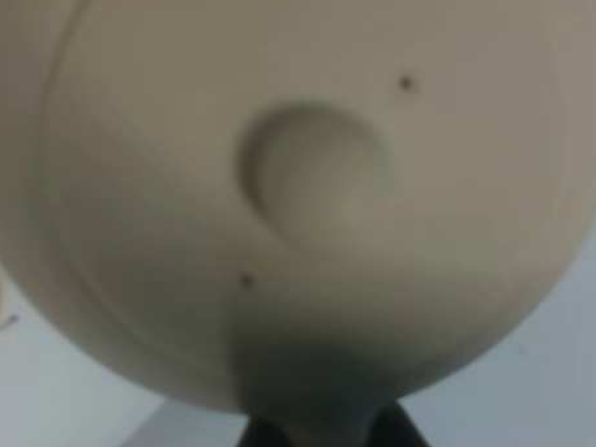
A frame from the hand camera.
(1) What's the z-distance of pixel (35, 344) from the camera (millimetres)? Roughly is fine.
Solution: roughly 277 mm
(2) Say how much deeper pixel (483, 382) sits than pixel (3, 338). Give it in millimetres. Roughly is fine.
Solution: roughly 153 mm
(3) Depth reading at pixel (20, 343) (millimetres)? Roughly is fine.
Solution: roughly 268 mm
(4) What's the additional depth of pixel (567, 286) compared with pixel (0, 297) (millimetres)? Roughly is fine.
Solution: roughly 180 mm
